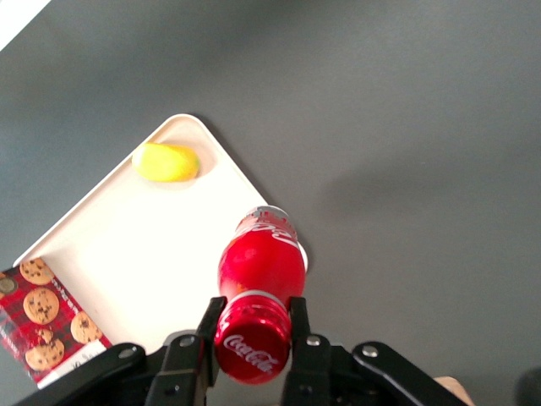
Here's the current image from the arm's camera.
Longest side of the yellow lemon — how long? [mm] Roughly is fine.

79

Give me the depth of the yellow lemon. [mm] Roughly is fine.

384

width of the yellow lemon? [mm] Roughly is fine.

44

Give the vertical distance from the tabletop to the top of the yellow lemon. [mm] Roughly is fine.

46

